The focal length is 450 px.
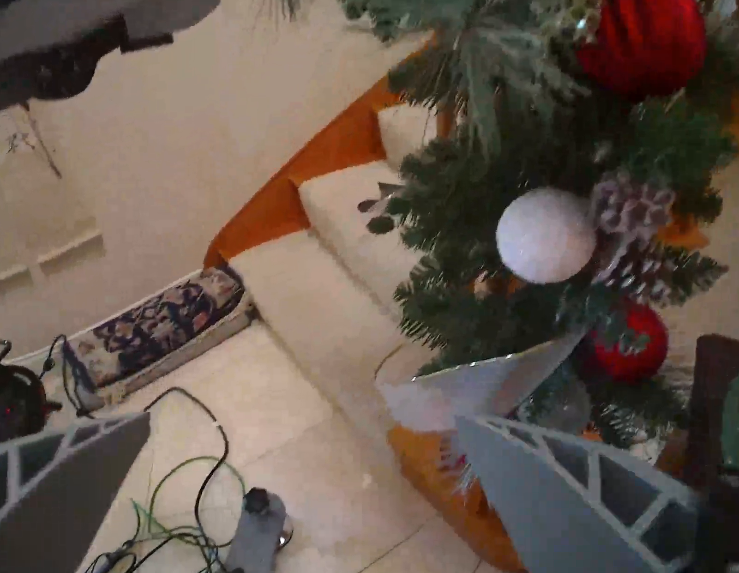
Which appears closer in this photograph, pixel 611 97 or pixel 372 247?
pixel 611 97

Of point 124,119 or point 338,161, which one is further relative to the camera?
point 338,161

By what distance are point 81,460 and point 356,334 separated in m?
1.248

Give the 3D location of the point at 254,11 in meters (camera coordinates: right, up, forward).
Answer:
(-0.359, 0.906, 1.384)

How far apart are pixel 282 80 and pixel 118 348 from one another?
1.103 metres

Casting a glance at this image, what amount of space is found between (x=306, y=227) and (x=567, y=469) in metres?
1.786

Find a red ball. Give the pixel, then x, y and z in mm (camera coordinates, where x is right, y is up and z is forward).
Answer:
(635, 33), at (138, 128, 219)

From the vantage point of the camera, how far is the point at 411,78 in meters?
0.320

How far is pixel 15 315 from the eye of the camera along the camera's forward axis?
4.419 feet

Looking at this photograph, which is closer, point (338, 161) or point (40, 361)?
point (40, 361)

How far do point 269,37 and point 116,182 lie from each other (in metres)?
0.713

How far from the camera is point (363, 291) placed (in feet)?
4.752

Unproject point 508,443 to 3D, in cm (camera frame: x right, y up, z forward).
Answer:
(2.8, -3.1, 9.1)

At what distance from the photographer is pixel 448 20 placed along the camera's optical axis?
226mm

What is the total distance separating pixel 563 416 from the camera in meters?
0.487

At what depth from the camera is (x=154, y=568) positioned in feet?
3.034

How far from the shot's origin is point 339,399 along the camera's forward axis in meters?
1.239

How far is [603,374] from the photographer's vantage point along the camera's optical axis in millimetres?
402
